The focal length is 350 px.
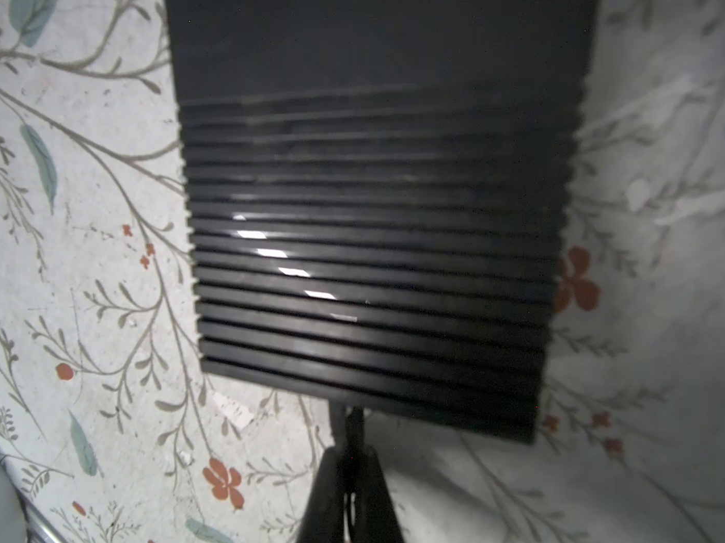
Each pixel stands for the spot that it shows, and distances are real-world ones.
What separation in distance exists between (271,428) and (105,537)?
0.123m

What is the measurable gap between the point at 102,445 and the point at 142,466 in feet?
0.069

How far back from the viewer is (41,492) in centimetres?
16.5

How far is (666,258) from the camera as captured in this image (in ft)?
0.222

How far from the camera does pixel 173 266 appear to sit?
0.104m

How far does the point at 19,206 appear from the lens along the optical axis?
11.9cm

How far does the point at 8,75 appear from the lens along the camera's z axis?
0.106 meters

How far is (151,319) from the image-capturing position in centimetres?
11.3

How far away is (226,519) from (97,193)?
4.53 inches

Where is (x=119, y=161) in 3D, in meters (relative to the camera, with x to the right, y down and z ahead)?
(-0.072, -0.031, 0.101)

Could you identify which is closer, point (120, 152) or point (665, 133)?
point (665, 133)

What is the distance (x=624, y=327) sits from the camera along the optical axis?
0.073 metres

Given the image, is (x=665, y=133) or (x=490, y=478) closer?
(x=665, y=133)

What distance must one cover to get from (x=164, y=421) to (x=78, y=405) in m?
0.046

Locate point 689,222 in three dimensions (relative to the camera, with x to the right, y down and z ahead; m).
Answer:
(0.060, -0.008, 0.065)

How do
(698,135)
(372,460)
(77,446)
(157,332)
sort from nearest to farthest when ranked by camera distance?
(698,135) → (372,460) → (157,332) → (77,446)

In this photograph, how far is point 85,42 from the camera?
0.094 metres

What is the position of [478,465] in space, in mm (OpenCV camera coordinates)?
(30, 47, 91)

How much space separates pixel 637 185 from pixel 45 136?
6.31 inches

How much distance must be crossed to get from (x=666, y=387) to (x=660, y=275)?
22mm

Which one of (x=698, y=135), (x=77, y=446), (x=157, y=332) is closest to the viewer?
(x=698, y=135)

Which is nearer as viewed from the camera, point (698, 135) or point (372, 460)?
point (698, 135)

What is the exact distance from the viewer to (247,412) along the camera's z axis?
11.0 centimetres
